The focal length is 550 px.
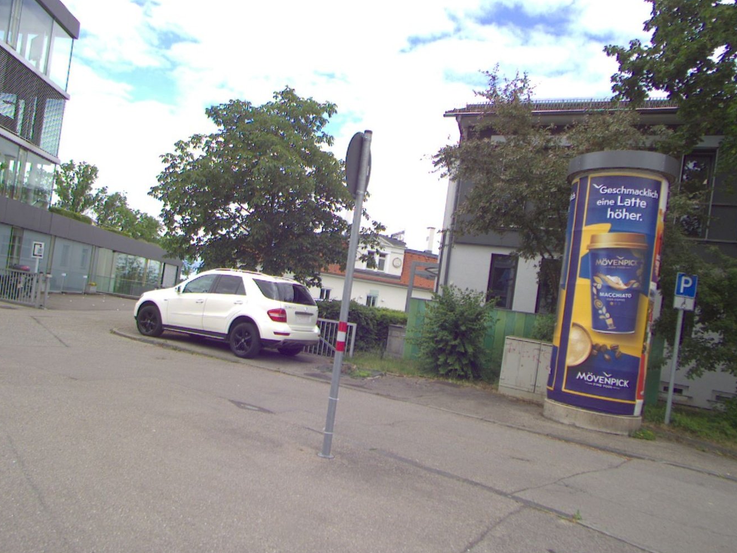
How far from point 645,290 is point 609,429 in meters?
2.10

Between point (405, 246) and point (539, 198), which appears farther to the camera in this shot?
point (405, 246)

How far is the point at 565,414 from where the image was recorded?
8757 mm

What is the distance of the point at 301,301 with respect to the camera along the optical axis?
12.1 metres

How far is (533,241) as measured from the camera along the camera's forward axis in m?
11.5

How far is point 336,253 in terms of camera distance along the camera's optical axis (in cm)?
1516

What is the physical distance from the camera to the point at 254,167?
15.5 m

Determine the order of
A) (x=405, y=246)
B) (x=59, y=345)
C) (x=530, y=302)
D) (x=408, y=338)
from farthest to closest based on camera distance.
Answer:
(x=405, y=246) → (x=530, y=302) → (x=408, y=338) → (x=59, y=345)

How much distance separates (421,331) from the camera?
13242 mm

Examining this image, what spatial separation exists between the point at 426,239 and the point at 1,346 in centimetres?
4288

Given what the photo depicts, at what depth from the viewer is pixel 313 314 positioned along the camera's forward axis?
40.0ft

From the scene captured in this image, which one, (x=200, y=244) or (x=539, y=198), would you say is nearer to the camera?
(x=539, y=198)

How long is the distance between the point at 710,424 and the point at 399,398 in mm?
6710

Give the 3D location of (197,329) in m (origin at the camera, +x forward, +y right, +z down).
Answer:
(12.09, -3.85, 1.15)

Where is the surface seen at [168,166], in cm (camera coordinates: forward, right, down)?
(1548, -572, -301)

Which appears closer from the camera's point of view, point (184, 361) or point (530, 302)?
point (184, 361)

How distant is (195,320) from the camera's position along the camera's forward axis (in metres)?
12.1

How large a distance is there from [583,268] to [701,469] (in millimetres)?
3217

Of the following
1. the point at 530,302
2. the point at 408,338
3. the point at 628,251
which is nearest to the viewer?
the point at 628,251

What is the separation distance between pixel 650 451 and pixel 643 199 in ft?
11.7

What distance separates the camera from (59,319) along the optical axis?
1470 cm

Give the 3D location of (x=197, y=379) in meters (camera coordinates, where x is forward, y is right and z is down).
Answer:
(8.21, -2.63, 1.52)

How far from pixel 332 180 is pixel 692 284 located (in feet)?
28.5
